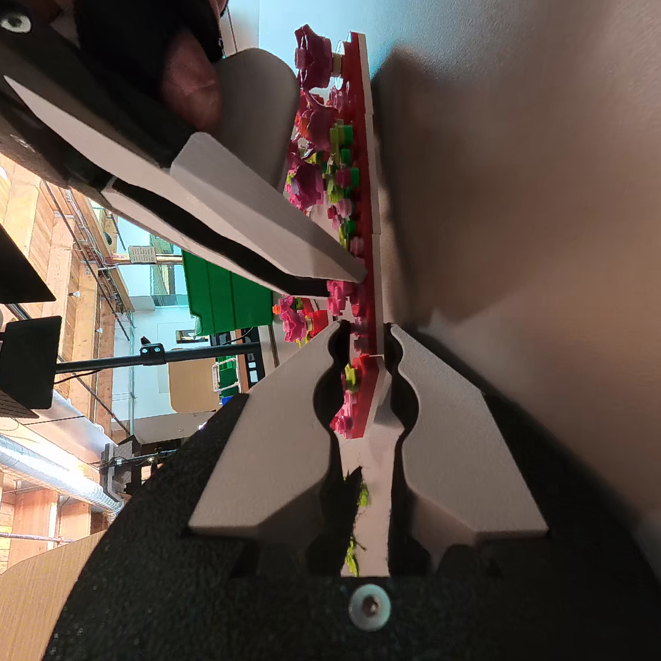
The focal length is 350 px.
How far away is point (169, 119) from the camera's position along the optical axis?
0.103 meters

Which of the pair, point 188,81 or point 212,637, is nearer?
point 212,637

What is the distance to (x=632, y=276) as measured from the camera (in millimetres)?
61

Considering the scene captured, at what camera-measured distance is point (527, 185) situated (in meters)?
0.083

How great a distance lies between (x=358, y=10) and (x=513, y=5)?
111mm

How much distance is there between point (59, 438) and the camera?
4540mm

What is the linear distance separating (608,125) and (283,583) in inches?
3.82

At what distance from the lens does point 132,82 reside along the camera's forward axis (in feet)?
0.363

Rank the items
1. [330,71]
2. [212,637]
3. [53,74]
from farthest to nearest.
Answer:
[330,71] → [53,74] → [212,637]

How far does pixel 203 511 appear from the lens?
0.216ft

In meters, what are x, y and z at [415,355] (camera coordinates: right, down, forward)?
(0.028, 0.009, 0.108)

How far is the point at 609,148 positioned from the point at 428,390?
0.209 feet

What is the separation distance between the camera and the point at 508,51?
8.8 centimetres

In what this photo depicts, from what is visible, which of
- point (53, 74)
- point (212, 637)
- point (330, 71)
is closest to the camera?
point (212, 637)

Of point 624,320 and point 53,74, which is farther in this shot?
point 53,74

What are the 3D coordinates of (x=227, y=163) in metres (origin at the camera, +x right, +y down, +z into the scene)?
(-0.027, -0.045, 0.107)

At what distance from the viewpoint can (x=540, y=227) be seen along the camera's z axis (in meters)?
0.080

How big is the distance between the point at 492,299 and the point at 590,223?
0.031m

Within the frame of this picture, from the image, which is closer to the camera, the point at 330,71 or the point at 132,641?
the point at 132,641

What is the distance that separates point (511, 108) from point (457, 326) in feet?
0.190

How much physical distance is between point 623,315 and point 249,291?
45.0 centimetres

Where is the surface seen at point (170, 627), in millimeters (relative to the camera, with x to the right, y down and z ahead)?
(-21, 40, 46)

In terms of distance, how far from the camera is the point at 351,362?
0.499 feet
